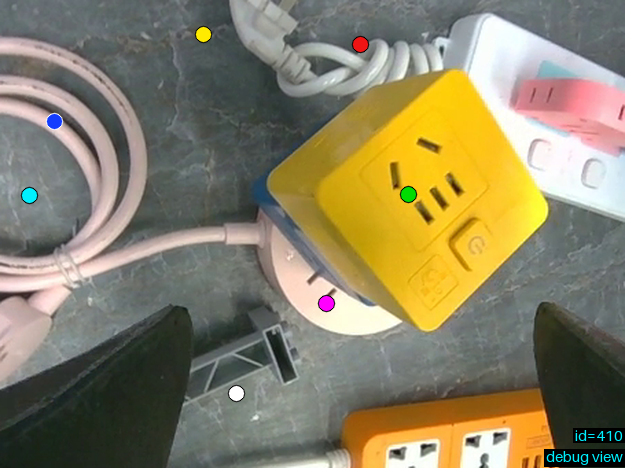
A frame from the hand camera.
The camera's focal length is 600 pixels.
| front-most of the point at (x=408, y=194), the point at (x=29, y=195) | point at (x=408, y=194) |
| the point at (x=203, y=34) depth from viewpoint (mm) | 285 |
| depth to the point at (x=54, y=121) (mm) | 264 |
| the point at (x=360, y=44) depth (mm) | 310 |
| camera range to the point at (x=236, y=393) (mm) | 321 |
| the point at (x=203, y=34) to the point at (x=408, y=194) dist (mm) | 162 |
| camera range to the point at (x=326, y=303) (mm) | 297 |
